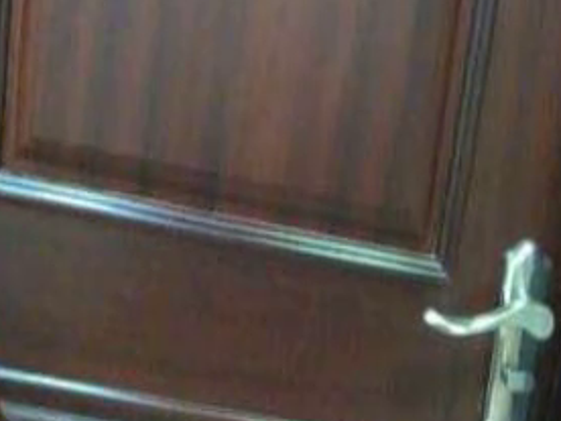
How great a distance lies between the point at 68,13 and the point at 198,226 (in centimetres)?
17.4

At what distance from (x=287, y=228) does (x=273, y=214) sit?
1.6cm

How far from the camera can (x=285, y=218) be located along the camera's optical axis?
1.922ft

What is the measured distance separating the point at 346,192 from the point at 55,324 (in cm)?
27.4

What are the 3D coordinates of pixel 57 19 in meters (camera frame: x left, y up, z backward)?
(0.189, 0.121, -0.565)

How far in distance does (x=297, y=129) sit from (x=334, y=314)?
5.04 inches

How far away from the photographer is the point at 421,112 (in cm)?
58.2

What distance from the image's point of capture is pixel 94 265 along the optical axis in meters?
0.580

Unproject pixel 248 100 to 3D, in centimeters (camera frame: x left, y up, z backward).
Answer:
(2.7, 7.1, -57.6)

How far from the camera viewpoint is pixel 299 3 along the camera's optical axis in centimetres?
57.2

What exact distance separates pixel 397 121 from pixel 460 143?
0.058 metres

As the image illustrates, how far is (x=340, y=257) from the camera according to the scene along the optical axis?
1.927 feet

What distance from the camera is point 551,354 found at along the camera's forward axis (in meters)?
0.595

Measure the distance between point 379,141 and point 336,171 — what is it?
0.042m

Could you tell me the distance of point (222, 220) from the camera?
58.3 centimetres

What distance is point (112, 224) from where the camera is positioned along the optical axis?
22.74 inches

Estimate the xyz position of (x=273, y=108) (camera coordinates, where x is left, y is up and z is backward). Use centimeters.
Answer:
(0.6, 6.6, -57.8)

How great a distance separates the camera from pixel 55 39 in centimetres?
56.6
